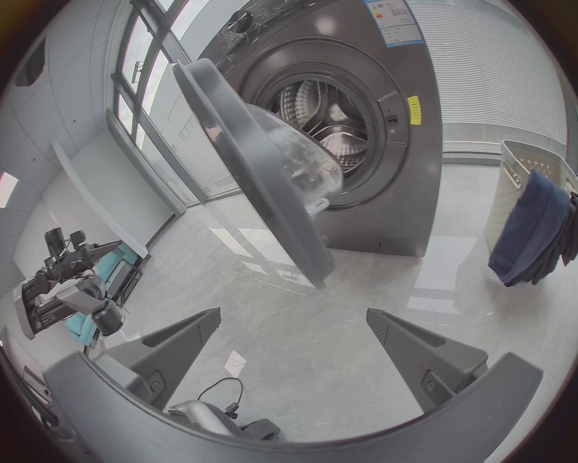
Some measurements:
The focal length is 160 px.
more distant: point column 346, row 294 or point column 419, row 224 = point column 346, row 294
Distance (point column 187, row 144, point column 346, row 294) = 2397 millimeters
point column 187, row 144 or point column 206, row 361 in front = point column 206, row 361
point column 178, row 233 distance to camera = 2134 millimeters
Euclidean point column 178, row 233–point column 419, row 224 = 2733 millimeters
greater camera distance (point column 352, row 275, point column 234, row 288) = point column 234, row 288
